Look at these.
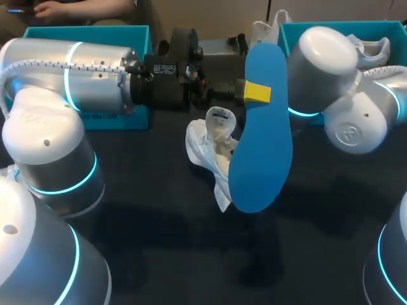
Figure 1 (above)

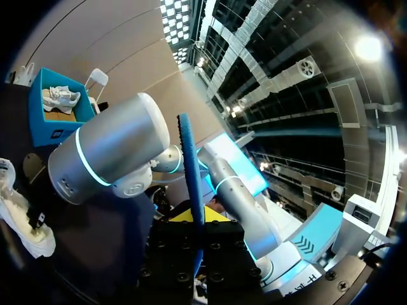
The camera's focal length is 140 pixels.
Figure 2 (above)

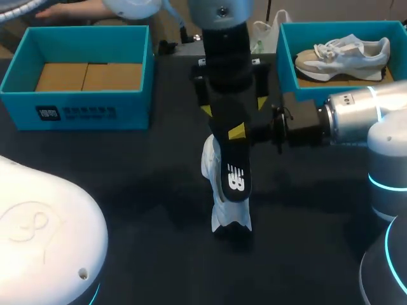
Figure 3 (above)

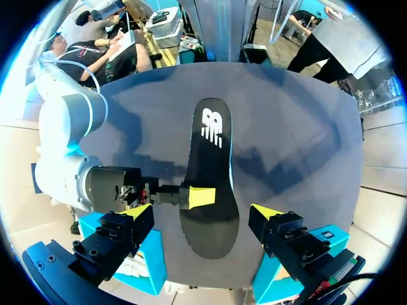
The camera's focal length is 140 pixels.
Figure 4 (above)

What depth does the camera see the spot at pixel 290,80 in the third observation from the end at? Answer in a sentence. The spot at pixel 290,80 in the third observation from the end sits about 359 centimetres away.
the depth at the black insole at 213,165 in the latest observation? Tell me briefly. 18 centimetres from the camera.
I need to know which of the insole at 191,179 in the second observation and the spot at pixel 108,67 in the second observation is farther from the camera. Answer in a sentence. The spot at pixel 108,67 in the second observation is further.
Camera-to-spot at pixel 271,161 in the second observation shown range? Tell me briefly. Looks like 808 centimetres.
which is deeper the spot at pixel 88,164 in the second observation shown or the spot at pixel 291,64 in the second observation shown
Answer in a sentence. It's the spot at pixel 291,64 in the second observation shown.
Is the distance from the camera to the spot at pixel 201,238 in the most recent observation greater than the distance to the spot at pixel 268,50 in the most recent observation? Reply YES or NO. NO.
